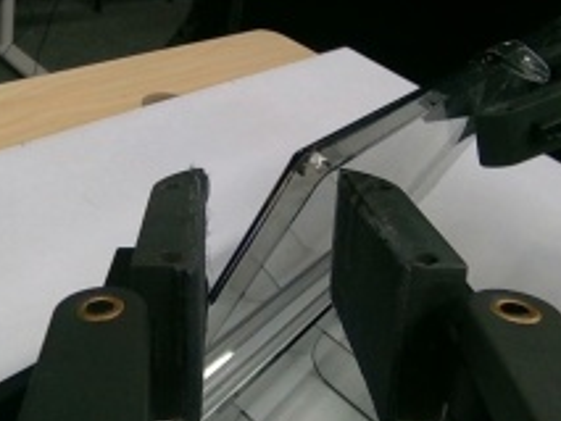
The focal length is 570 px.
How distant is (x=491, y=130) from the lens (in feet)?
0.735

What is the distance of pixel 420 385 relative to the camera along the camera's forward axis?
8.0 centimetres

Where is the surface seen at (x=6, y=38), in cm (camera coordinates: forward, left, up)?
(168.3, 85.6, 53.9)

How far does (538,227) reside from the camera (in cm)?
44.5

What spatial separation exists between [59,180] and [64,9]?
2.060m

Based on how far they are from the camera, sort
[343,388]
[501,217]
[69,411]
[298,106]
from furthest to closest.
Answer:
[298,106]
[501,217]
[343,388]
[69,411]

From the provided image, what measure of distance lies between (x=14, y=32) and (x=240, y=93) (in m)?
1.699

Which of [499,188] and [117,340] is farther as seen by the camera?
[499,188]

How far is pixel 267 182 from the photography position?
379 mm

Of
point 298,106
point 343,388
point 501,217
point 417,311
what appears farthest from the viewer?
point 298,106

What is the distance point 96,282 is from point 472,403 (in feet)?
0.750

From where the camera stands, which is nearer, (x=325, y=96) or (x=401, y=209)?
(x=401, y=209)

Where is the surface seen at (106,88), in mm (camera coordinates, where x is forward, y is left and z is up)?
(451, 142, 100)

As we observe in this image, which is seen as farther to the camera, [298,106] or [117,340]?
[298,106]

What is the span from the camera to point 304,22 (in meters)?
1.375

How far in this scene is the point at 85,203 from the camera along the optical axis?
1.015 ft

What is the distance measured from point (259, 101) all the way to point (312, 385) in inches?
10.41

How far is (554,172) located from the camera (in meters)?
0.529

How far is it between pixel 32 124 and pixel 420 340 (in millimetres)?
370

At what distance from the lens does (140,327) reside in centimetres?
6.2

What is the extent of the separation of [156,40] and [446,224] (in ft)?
6.369

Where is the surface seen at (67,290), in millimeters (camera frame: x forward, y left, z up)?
(260, 100, -38)

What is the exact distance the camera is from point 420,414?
0.081 m
